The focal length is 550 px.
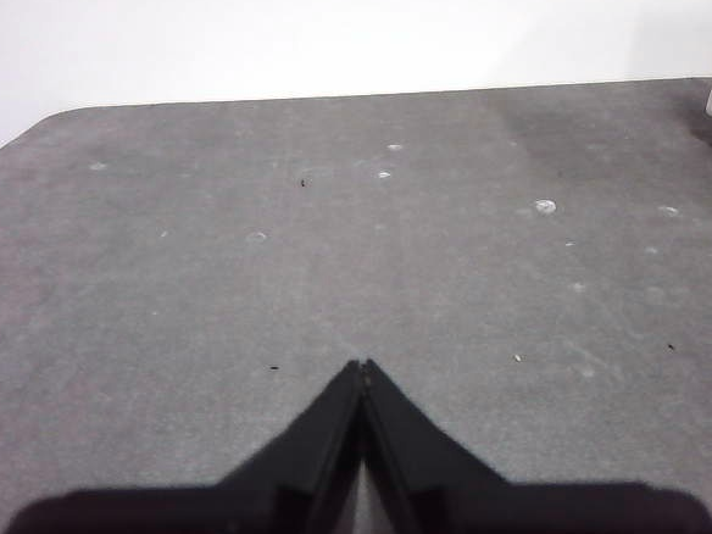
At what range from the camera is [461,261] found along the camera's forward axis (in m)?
0.386

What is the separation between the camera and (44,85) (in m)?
0.727

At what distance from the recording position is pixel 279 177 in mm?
522

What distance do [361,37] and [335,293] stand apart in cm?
46.4

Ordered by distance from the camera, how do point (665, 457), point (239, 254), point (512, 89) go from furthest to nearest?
point (512, 89)
point (239, 254)
point (665, 457)

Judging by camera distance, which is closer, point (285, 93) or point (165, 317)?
point (165, 317)

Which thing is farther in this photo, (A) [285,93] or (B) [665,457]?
(A) [285,93]

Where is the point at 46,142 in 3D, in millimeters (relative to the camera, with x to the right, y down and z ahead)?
(-353, -143, 638)

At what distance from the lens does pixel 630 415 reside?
0.874 feet

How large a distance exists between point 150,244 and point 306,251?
12.3cm

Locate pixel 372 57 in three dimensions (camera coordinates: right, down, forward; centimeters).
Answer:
(2.1, -27.2, 72.1)

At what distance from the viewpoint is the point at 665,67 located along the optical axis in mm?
736

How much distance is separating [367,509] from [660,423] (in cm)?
14.4

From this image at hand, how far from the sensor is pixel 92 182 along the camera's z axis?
0.533 m

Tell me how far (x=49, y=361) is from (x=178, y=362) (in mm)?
75

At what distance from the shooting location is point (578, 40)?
28.17 inches

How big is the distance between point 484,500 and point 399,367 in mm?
249

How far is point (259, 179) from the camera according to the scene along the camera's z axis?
20.54 inches

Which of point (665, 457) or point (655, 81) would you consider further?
point (655, 81)

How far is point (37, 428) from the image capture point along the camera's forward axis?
278 millimetres

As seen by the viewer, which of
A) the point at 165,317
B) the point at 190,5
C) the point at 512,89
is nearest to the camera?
the point at 165,317

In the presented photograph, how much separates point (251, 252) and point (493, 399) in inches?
8.27

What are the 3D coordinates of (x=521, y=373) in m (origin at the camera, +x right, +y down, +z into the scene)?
(0.087, 0.057, 0.293)
